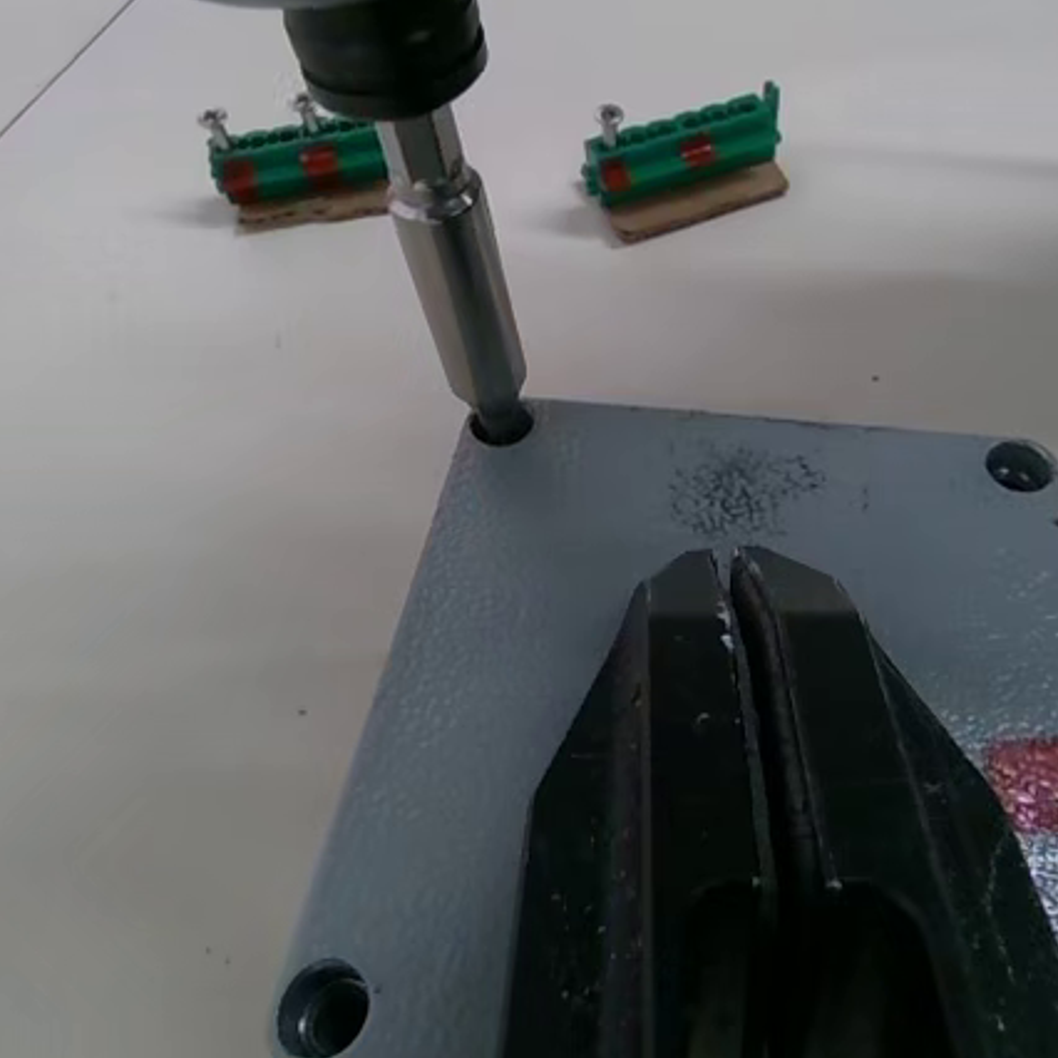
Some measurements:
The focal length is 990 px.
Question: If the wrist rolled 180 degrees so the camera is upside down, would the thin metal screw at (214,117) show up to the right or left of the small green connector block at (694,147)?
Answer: right

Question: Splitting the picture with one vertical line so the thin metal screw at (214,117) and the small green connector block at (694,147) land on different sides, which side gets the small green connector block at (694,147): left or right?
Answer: right

